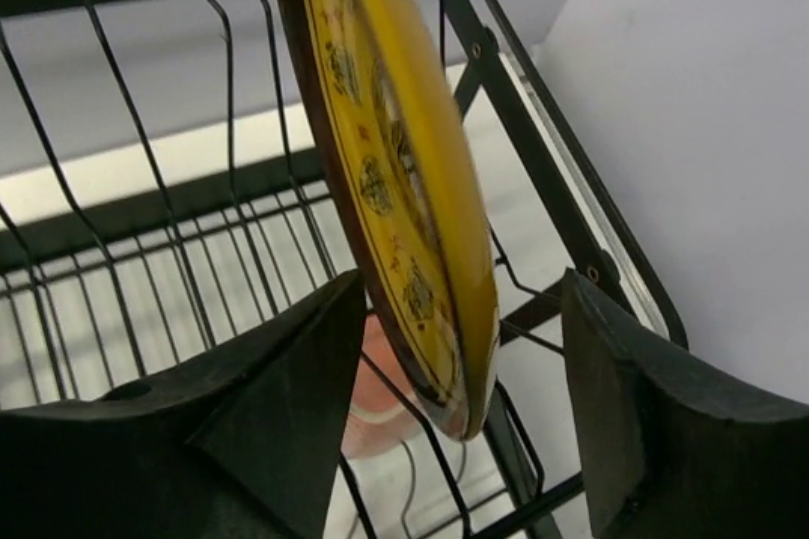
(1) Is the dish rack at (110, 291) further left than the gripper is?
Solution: Yes.
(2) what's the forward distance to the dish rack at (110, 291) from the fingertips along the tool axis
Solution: Approximately 11.3 cm.
